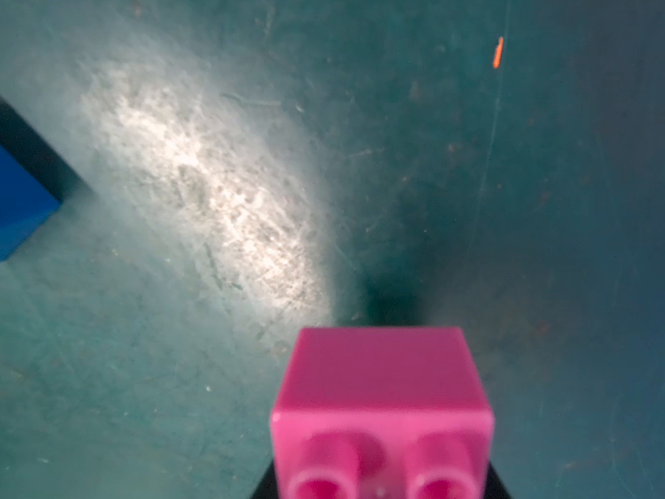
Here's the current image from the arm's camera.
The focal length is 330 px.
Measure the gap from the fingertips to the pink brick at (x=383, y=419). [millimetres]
Roughly 39 millimetres
